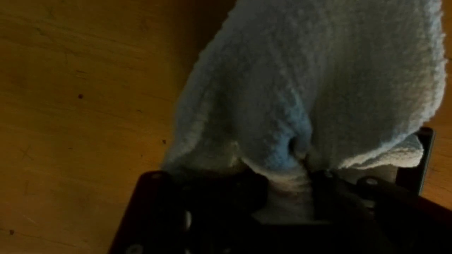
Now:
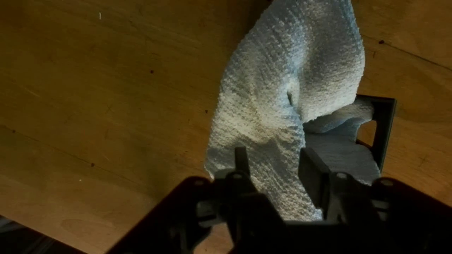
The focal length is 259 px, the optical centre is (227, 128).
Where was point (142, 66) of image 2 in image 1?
[65, 90]
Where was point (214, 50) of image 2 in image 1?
[165, 60]
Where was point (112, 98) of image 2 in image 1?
[27, 138]
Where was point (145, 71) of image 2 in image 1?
[70, 97]
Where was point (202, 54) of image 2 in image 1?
[149, 66]
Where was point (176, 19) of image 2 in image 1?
[106, 22]
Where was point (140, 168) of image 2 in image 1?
[82, 227]
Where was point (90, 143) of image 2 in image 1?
[4, 204]
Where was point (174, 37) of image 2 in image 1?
[106, 47]
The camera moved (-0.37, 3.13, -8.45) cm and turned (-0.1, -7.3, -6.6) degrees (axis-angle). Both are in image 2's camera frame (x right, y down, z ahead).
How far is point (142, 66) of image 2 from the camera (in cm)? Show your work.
In image 1: (65, 90)
Lens distortion: small
With the camera's turn undone = (65, 90) rotated by (0.1, 7.3, 6.6) degrees = (113, 77)
Shift in x = 113 - 142 = -29 px
Pixels from centre = 113 - 227 = -114 px
Depth = (focal length · move right - pixels from centre · move ahead) / shift = (259 · (-0.37) - (-114) · (-8.45)) / (-29) = (-95.83 - 963.3) / (-29) = -1059.13 / (-29) = 36.5 cm
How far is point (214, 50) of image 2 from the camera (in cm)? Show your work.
In image 1: (165, 60)
Lens distortion: small
With the camera's turn undone = (165, 60) rotated by (0.1, 7.3, 6.6) degrees = (207, 56)
Shift in x = 207 - 214 = -7 px, too small to triangulate
Depth ≈ 34.4 cm
